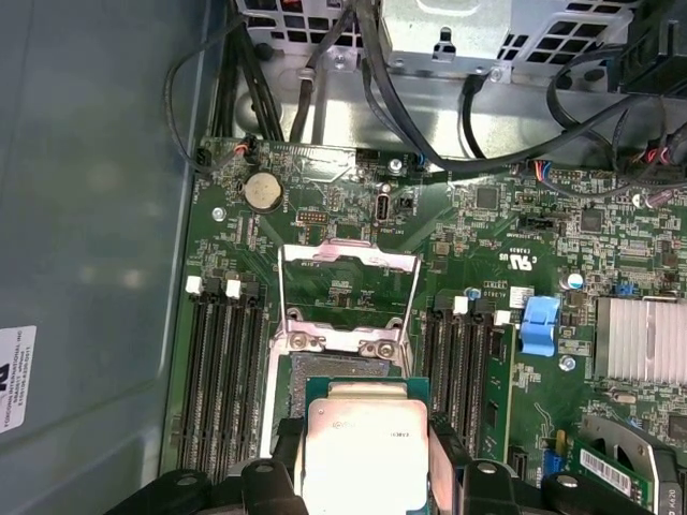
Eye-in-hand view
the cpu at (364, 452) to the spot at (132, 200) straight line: 5.4 in
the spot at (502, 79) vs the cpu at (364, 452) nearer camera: The cpu at (364, 452)
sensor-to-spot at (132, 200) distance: 7.1 in
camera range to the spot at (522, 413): 8.8 in
